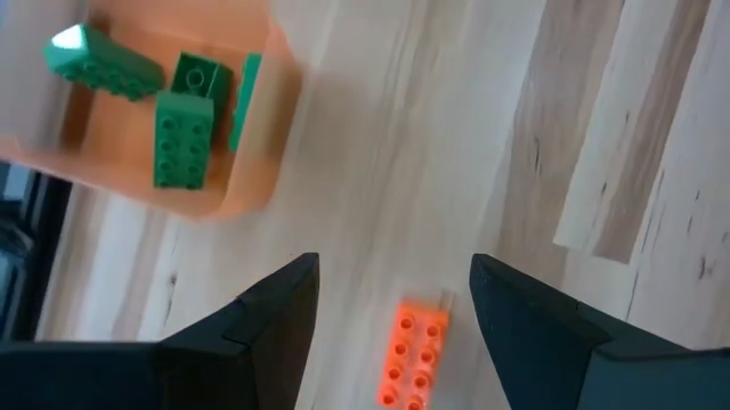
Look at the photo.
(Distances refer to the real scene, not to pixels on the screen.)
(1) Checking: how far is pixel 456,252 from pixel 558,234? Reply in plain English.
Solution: Roughly 6.2 cm.
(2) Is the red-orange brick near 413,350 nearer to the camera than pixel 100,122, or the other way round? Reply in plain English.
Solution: Should be the red-orange brick near 413,350.
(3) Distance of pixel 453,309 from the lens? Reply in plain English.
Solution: 23.4 cm, roughly.
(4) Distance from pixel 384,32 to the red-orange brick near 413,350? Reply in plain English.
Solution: 20.7 cm
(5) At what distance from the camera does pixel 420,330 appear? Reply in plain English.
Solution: Depth: 22.7 cm.
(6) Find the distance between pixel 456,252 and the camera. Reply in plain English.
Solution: Approximately 23.5 cm.
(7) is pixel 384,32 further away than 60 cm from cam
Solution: No
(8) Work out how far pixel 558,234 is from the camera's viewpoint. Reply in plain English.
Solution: The depth is 22.4 cm.
